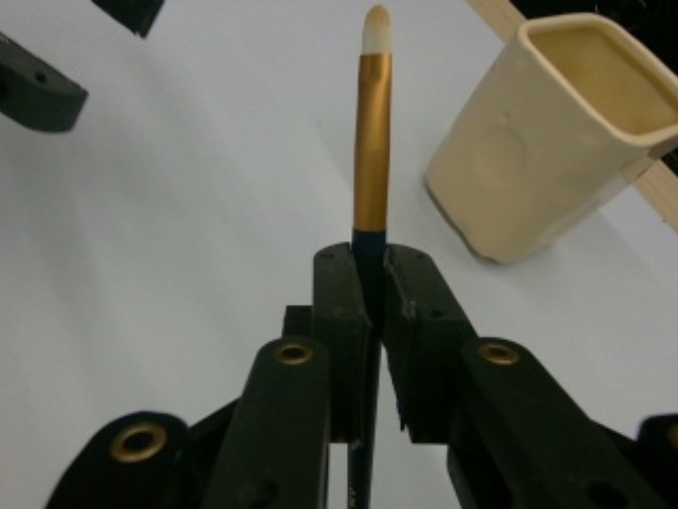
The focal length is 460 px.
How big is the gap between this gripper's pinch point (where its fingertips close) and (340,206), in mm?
162

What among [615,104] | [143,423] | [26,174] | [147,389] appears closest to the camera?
[143,423]

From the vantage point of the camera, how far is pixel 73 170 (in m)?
0.234

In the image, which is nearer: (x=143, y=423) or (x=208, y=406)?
(x=143, y=423)

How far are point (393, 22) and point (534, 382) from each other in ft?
1.293

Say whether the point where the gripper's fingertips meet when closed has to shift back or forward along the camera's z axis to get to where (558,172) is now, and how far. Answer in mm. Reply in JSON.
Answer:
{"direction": "forward", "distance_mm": 98}

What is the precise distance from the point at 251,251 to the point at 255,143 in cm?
7.7

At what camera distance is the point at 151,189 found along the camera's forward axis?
24.1 centimetres

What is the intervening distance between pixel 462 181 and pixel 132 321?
18.5 cm

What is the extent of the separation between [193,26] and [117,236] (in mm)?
179

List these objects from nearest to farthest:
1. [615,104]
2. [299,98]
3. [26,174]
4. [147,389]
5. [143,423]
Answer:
[143,423] → [147,389] → [26,174] → [615,104] → [299,98]

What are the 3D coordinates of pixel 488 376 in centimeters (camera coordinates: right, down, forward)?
(2.1, 1.7, 6.4)

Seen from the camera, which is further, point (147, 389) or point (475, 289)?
point (475, 289)

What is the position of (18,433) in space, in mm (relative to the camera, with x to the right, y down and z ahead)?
(-121, 68, 170)

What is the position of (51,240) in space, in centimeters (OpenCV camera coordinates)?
(-13.5, -0.6, 21.2)

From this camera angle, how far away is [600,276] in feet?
0.986

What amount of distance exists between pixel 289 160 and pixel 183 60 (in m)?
0.103

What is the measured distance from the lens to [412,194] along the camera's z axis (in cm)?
29.2

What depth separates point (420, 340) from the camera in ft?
0.240

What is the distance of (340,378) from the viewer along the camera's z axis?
0.073 m

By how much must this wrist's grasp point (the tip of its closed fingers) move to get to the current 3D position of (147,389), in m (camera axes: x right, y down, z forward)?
(-0.086, 0.050, 0.078)

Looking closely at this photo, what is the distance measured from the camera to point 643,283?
0.308 metres

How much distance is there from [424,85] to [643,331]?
227 mm

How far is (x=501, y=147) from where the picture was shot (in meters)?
0.231

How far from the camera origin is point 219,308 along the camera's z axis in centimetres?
21.8

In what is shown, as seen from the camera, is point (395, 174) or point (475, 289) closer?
point (475, 289)

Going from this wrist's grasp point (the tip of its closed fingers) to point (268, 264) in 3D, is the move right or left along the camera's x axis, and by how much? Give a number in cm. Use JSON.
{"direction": "left", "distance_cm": 4.3}
